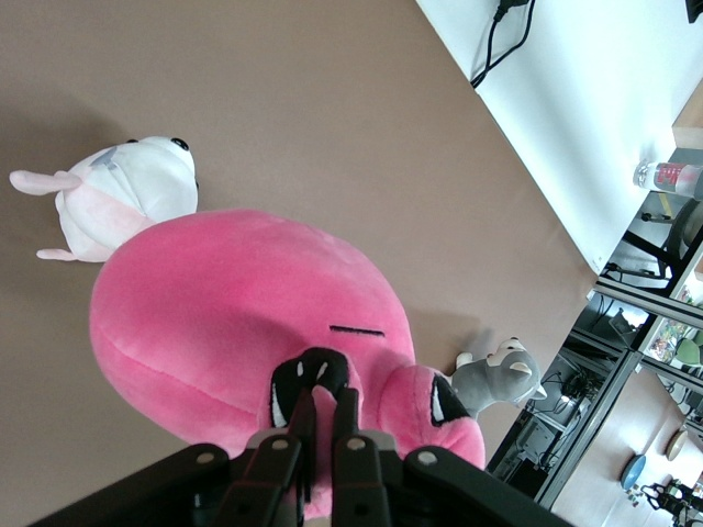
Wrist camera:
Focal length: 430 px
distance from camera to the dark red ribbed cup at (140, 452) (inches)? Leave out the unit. No dark red ribbed cup in view.
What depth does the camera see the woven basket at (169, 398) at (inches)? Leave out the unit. Woven basket not visible.
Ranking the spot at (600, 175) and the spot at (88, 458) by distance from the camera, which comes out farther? spot at (600, 175)
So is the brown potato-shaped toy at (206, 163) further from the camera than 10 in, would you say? Brown potato-shaped toy not visible.
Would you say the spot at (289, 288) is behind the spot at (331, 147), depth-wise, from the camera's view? No.
